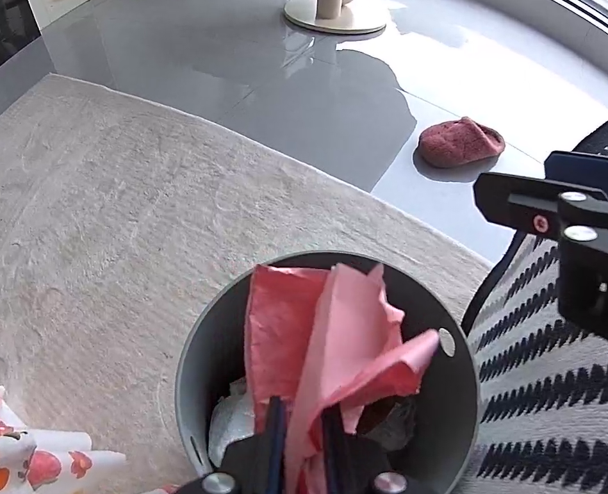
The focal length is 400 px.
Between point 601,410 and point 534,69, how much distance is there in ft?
4.442

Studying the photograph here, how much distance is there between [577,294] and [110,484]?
44.2cm

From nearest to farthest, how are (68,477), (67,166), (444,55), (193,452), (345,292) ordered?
(345,292) → (193,452) → (68,477) → (67,166) → (444,55)

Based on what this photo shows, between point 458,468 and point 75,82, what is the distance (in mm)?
1218

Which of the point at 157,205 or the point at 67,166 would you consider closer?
the point at 157,205

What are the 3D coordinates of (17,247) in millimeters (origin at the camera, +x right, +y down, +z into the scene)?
(-563, -23, 630)

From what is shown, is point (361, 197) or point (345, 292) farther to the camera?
point (361, 197)

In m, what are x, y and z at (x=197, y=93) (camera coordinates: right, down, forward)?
(-0.252, -0.376, 0.876)

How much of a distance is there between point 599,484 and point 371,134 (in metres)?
0.776

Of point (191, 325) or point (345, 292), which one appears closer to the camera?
point (345, 292)

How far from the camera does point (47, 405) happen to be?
47.9 cm

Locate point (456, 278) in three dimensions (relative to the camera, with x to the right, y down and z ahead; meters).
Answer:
(0.254, 0.046, 0.621)

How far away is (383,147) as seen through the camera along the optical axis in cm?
79.2

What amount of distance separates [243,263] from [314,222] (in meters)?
0.140

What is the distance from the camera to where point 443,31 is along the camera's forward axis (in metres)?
1.153

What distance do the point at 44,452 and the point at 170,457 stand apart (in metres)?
0.232

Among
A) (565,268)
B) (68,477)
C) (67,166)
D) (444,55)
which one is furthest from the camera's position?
(444,55)

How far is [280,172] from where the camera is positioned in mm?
726

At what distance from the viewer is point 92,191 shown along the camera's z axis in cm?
70.0

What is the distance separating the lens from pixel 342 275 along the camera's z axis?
13.4cm

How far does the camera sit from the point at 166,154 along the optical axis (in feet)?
2.461

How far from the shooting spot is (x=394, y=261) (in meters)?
0.634

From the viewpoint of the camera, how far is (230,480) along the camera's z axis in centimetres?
7.2
